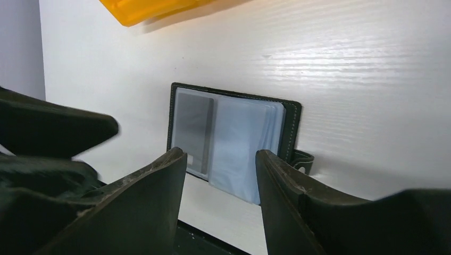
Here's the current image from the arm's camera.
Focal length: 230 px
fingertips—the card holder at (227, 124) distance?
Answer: Approximately 8.9 centimeters.
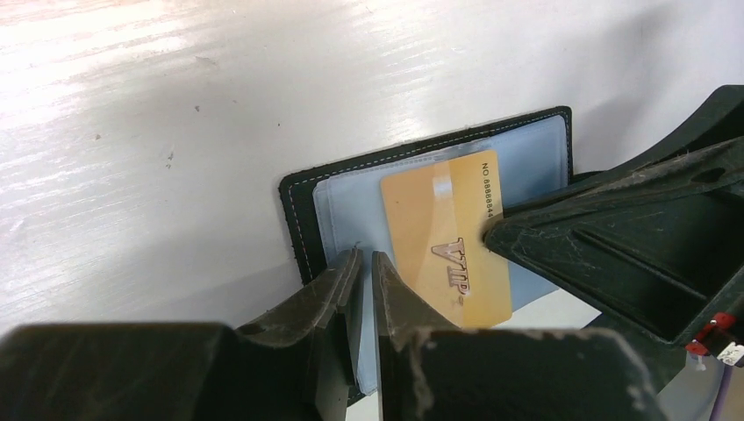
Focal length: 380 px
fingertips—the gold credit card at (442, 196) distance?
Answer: Approximately 4.2 centimeters.
